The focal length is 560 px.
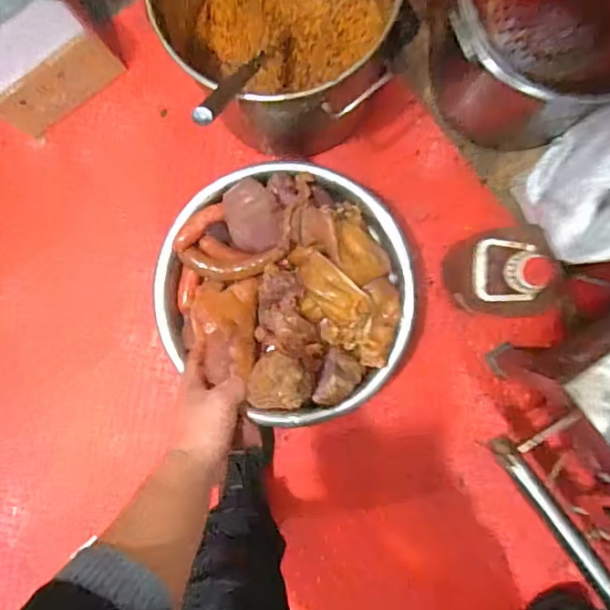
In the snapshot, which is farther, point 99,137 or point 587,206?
point 99,137

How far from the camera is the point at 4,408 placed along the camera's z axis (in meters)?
1.179

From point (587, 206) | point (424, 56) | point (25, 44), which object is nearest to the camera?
point (587, 206)

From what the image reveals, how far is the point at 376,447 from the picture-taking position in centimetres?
111.9

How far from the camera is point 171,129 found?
109.4 centimetres

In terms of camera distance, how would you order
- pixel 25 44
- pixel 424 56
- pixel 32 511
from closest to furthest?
pixel 25 44
pixel 424 56
pixel 32 511

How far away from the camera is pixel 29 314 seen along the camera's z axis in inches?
45.97

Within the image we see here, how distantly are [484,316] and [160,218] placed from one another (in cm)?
67.3

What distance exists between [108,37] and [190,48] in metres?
0.289

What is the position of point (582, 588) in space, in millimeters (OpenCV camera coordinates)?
(482, 492, 1008)

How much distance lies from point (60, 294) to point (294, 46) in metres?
0.685

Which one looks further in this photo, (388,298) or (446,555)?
(446,555)

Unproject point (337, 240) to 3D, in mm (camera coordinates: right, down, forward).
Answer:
(53, -107, 908)

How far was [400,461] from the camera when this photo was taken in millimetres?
1120

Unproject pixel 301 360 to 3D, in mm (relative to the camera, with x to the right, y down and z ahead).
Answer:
(-7, 92, 948)

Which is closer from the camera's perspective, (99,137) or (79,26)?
(79,26)

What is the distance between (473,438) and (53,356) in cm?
87.2

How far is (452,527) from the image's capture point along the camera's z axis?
1111mm

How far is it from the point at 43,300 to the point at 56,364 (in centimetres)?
13.7

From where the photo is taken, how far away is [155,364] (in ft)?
3.794

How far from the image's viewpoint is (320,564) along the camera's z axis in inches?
44.91

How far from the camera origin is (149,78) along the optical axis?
3.518 feet

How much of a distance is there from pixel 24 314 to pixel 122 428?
31.7 centimetres
